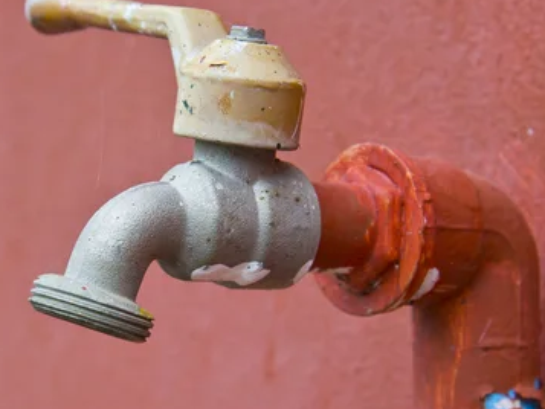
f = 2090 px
how long is the thing, the threaded spout end seen at (90, 307)
Tell me briefly.
Around 2.6 cm, longest side.

Let me check the distance from the threaded spout end seen at (90, 307) to the vertical pipe seen at (451, 388). Tell me briefly.
Close to 10.8 cm.

